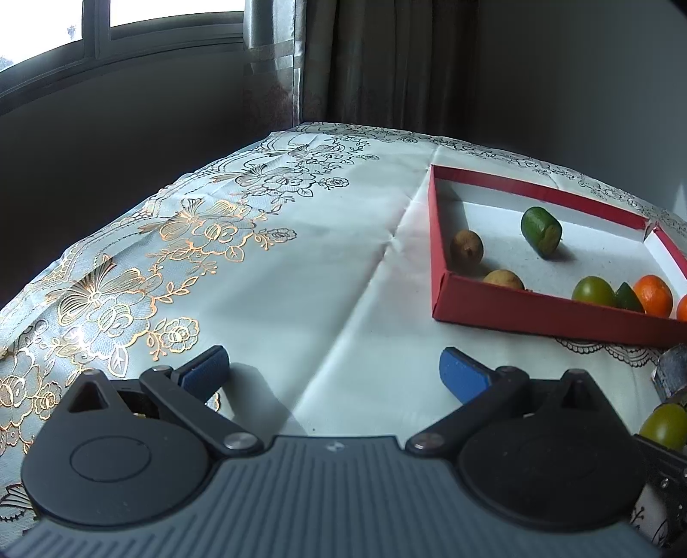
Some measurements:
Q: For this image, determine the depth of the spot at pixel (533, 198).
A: 288mm
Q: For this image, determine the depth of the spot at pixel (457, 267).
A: 217mm
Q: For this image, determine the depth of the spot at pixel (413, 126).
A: 886mm
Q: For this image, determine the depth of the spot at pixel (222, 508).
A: 40mm
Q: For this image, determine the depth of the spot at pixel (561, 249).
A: 245mm
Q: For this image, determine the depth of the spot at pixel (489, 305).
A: 162mm
